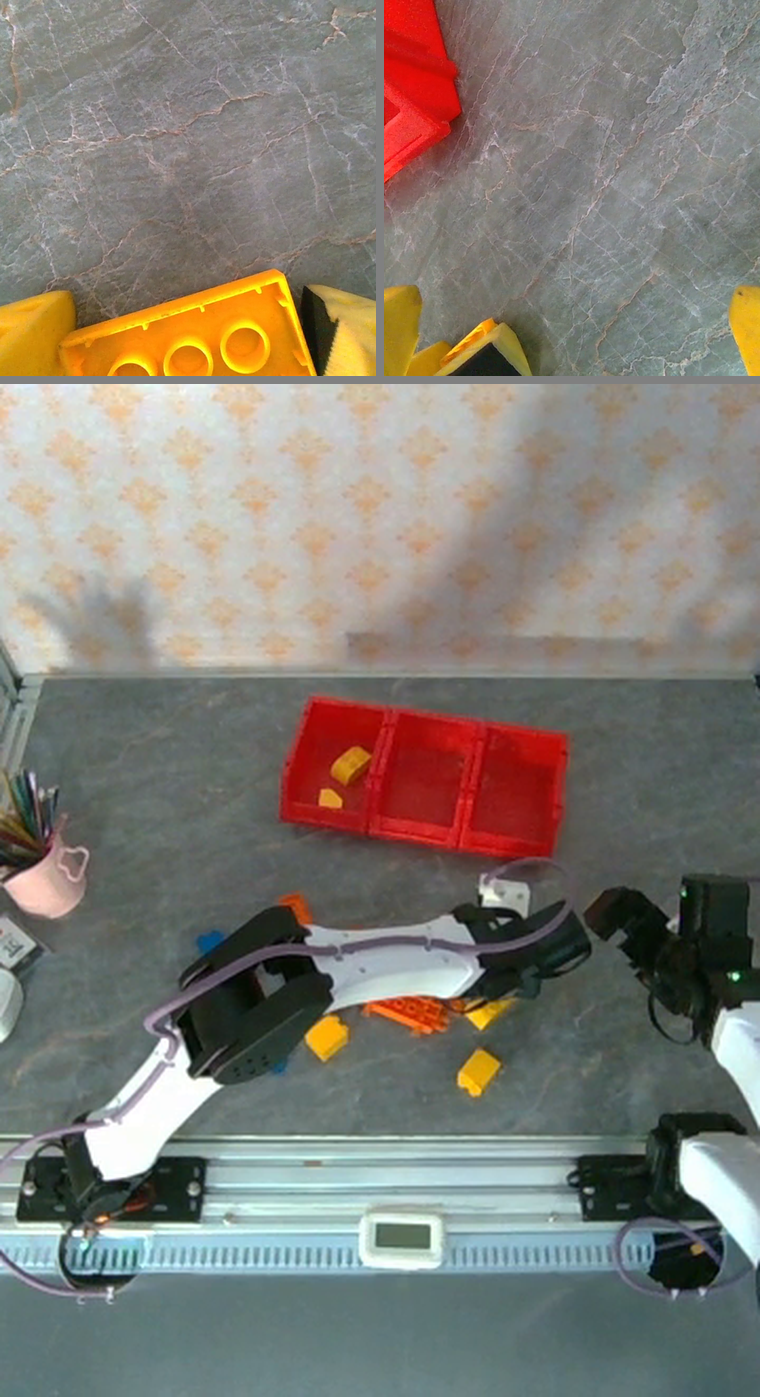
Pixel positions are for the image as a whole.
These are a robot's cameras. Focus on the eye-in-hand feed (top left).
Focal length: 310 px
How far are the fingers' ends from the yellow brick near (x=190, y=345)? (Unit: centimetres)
1.4 cm in a straight line.
